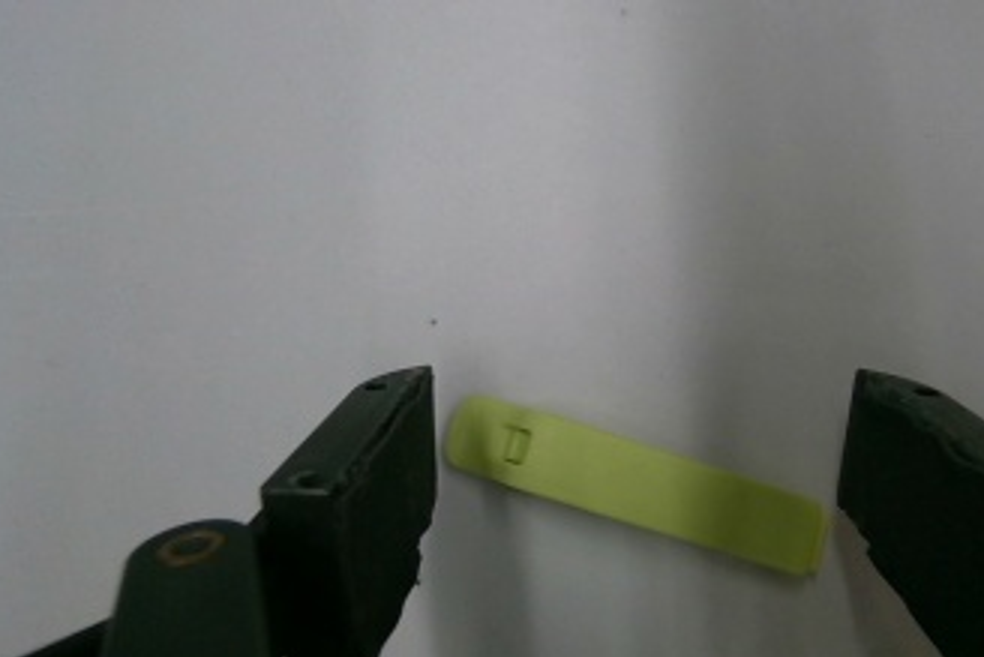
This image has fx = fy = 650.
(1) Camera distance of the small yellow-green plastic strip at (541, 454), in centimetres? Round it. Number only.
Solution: 11
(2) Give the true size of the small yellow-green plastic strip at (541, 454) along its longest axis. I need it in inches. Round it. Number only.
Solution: 3
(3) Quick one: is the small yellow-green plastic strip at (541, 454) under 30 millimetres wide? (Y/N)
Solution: Y
